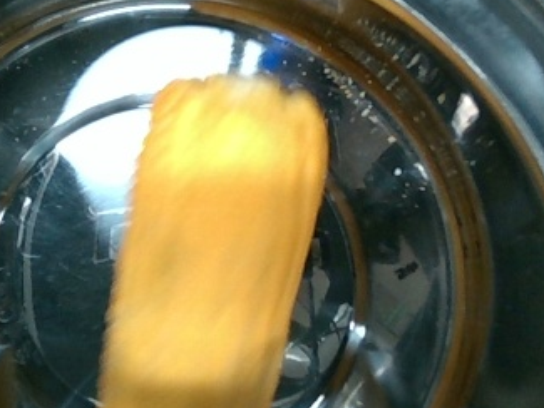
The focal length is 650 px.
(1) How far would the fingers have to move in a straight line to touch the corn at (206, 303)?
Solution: About 0.020 meters
